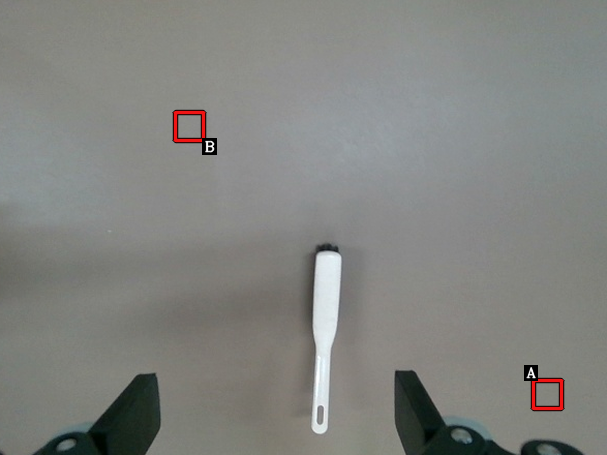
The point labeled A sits 27.1 inches from the camera.
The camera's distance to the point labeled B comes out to 25.0 inches.
